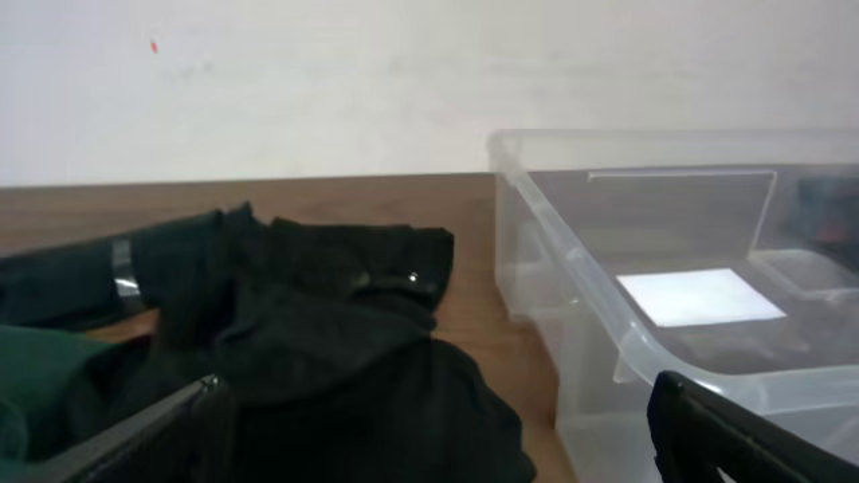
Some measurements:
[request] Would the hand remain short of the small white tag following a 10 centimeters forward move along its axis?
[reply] Yep.
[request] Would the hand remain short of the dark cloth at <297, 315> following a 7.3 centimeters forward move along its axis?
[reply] Yep.
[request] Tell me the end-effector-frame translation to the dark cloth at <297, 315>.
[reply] Left 8.2 centimeters, down 8.5 centimeters, forward 14.7 centimeters.
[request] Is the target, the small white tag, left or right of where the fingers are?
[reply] Right.
